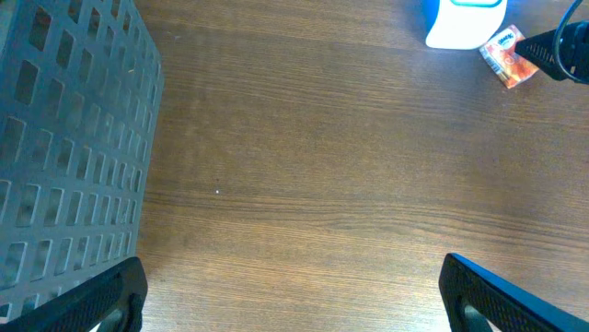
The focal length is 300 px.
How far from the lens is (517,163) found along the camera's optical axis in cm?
42.5

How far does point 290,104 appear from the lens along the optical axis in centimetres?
43.3

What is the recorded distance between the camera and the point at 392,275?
0.391 meters

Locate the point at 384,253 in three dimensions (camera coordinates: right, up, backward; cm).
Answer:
(11.8, -11.4, -39.6)

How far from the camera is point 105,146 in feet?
0.928

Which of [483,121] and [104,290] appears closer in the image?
[104,290]

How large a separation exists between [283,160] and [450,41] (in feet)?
0.995

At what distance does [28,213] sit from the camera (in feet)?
0.633

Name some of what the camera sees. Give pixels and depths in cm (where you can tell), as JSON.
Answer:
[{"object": "orange Kleenex tissue pack", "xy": [508, 57], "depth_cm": 43.4}, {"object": "dark mesh basket", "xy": [64, 138]}]

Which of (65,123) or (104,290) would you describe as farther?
(65,123)

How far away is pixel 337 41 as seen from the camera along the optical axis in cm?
45.5

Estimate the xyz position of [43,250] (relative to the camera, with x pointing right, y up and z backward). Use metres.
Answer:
(-0.181, -0.060, -0.212)

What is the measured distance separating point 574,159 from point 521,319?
0.512 meters

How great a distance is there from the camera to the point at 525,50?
410mm

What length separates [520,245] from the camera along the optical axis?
0.402 metres

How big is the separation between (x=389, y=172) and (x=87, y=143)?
1.152 ft

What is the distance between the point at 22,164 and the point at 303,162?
295 mm

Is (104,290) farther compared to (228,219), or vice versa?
(228,219)
